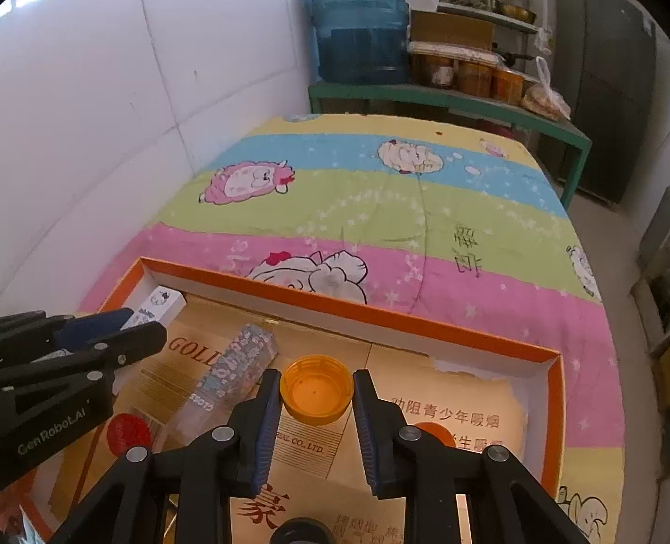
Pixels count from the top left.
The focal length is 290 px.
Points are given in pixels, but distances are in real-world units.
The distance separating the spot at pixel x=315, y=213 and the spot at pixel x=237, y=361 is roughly 16.5 centimetres.
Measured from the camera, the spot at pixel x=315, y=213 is 27.0 centimetres away.
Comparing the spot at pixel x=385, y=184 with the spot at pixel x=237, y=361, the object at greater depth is the spot at pixel x=385, y=184.
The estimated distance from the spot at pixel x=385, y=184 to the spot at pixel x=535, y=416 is 25.6 centimetres.
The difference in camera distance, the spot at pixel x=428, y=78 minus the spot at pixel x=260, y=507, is 54.8 centimetres.
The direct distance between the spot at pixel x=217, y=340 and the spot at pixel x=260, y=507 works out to 10.9 centimetres.
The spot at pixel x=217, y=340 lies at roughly 17.6 centimetres from the camera.
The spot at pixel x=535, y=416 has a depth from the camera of 12.1 centimetres.
